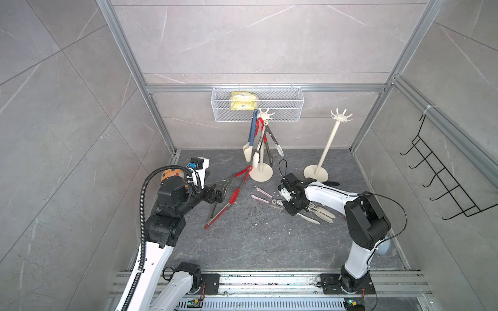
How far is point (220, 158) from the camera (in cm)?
119.1
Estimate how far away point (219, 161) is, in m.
1.18
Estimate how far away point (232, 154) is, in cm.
121.8
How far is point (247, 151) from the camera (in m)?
0.91
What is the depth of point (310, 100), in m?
1.00
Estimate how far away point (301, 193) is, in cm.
69.7
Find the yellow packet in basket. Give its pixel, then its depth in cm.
(240, 100), 88.8 cm
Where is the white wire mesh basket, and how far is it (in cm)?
(239, 104), 87.5 cm
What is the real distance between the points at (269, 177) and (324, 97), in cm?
52.5
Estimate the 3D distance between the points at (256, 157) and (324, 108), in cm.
49.3
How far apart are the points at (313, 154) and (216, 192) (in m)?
0.81
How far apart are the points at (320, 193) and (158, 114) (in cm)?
93.4
